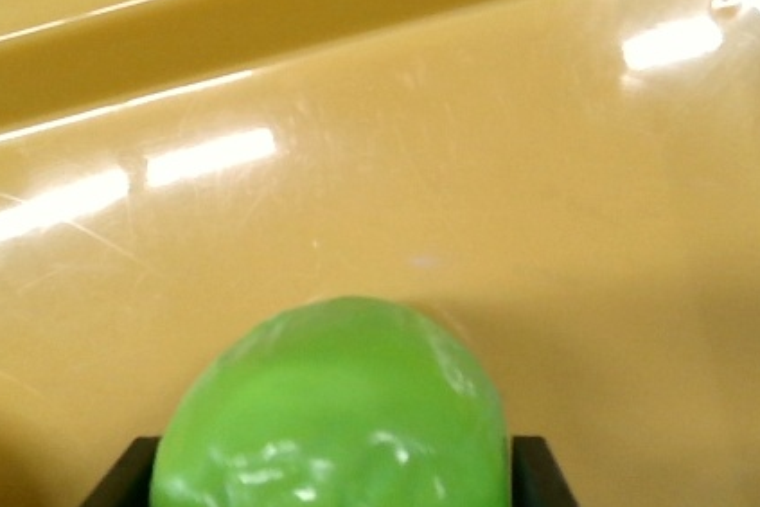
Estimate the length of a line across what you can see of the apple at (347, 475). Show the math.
True size ≈ 6.6 cm
Edges: (153, 475), (511, 475)
Size in the image = 511 − 153 = 358 px
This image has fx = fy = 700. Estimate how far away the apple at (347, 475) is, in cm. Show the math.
Distance = focal length × true size ÷ size in the image = 700 × 6.6 ÷ 358 = 12.9 cm
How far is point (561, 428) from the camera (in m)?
0.179
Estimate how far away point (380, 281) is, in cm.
18.2
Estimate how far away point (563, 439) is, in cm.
17.8
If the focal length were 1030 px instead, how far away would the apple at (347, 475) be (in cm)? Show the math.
Distance = focal length × true size ÷ size in the image = 1030 × 6.6 ÷ 358 = 19.0 cm
